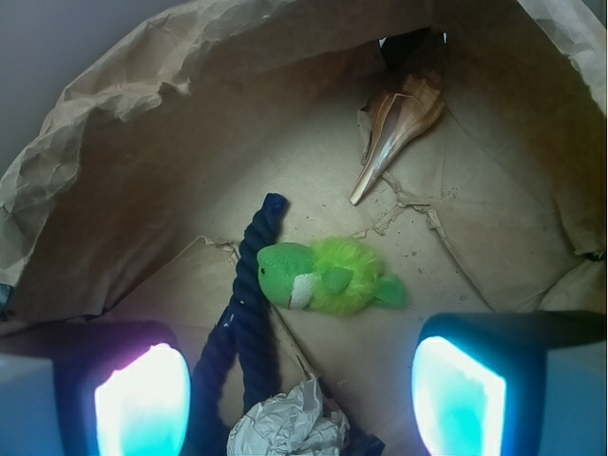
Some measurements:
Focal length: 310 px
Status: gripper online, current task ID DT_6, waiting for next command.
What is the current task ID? DT_6
Which would the camera see as farther away: the green plush toy at (327, 277) or the surface at (471, 138)? Measured from the camera, the farther of the green plush toy at (327, 277) and the surface at (471, 138) is the surface at (471, 138).
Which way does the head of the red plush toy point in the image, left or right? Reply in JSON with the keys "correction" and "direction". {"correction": "The plush toy is green, not red.", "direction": "left"}
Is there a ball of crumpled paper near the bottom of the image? Yes, a crumpled ball of paper is near the bottom of the image.
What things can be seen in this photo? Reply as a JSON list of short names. ["green plush toy", "brown seashell", "dark blue rope", "crumpled paper", "brown paper lining", "gripper fingers"]
